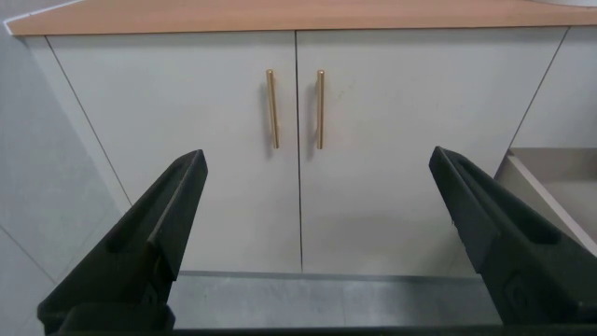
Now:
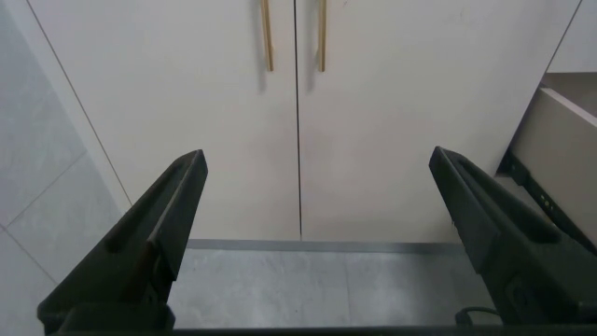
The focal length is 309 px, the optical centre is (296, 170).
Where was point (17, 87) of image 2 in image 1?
[62, 162]
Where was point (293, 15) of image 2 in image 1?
[295, 104]
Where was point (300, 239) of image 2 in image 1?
[301, 270]
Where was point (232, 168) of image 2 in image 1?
[242, 216]
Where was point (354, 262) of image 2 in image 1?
[350, 289]
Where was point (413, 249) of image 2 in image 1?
[406, 279]
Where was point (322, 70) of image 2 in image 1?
[320, 148]
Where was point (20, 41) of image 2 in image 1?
[65, 123]
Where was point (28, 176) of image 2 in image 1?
[70, 234]
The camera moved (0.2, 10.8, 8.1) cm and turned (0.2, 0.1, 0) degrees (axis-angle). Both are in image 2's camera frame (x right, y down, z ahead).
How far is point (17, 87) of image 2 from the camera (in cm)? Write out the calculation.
Match in image 1: (62, 162)
Lens distortion: small
Without the rotation = (62, 162) rotated by (-0.2, -0.1, 0) degrees = (61, 163)
Disparity in y = 163 - 87 = 76 px
Pixels from centre = 163 - 170 = -7 px
Depth = (focal length · move down - pixels from centre · move ahead) / disparity = (309 · 10.8 - (-7) · 8.1) / 76 = (3337.2 - (-56.7)) / 76 = 3393.9 / 76 = 44.7 cm
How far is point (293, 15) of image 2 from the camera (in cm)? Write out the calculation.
Match in image 1: (295, 104)
Lens distortion: small
Without the rotation = (295, 104) rotated by (-0.2, -0.1, 0) degrees = (294, 105)
Disparity in y = 105 - 15 = 90 px
Pixels from centre = 105 - 170 = -65 px
Depth = (focal length · move down - pixels from centre · move ahead) / disparity = (309 · 10.8 - (-65) · 8.1) / 90 = (3337.2 - (-526.5)) / 90 = 3863.7 / 90 = 42.9 cm
